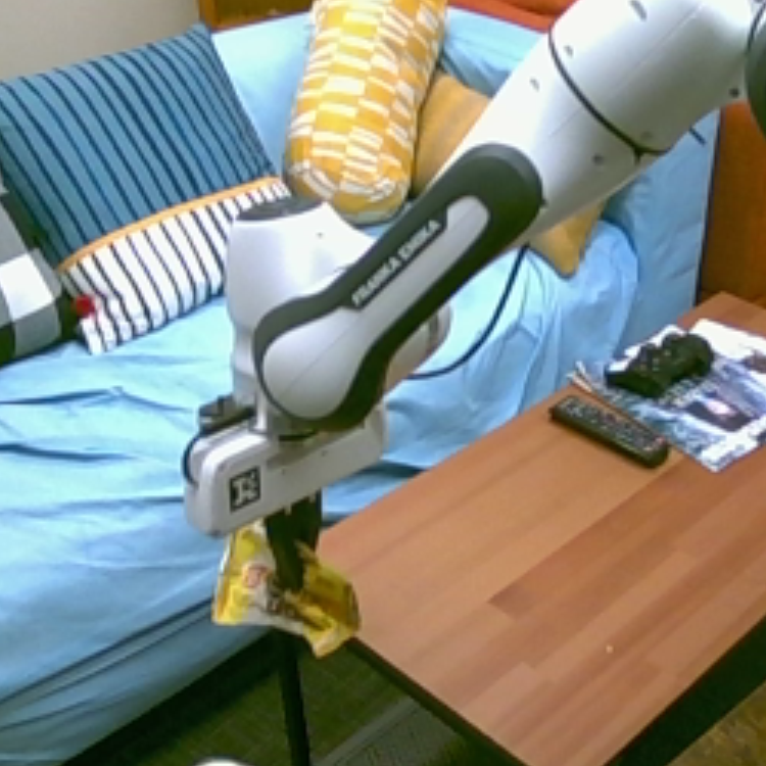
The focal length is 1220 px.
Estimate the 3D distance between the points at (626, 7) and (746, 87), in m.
0.09
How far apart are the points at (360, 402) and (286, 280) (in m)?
0.14
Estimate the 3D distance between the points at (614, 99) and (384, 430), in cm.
42.6
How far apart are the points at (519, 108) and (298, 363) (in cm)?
22.5
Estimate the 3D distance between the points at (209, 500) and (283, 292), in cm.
17.5
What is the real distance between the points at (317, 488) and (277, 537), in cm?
5.5
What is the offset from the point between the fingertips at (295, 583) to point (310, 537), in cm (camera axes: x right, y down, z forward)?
1.7, -4.3, -2.2
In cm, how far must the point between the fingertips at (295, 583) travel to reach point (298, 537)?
5.7
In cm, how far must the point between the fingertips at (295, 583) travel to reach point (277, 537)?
5.8
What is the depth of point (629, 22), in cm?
73.9
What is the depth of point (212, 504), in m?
0.96
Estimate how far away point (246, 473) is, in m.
0.98
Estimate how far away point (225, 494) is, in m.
0.96
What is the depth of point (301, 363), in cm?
83.4
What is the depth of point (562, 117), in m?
0.78
